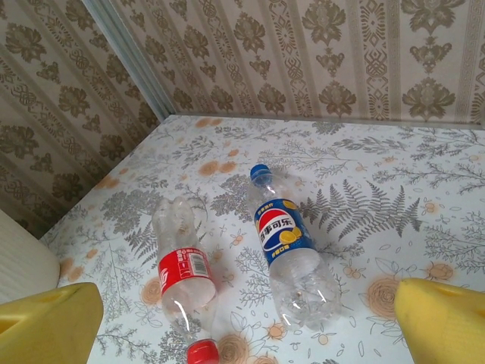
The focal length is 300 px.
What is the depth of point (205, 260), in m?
0.361
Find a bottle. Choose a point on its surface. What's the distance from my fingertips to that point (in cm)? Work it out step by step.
Where the fingertips would meet: pixel (248, 294), depth: about 9.3 cm
Bottle: pixel (305, 291), depth: about 27.9 cm
Ahead = object depth - fingertip depth = 27.9 - 9.3 = 18.6 cm
Right of the fingertips: about 5.6 cm
Down from the fingertips: about 6.8 cm
Distance = sqrt(ahead^2 + right^2 + down^2) = sqrt(18.6^2 + 5.6^2 + 6.8^2) = 20.6 cm
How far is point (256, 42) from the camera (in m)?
0.533
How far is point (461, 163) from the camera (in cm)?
36.7
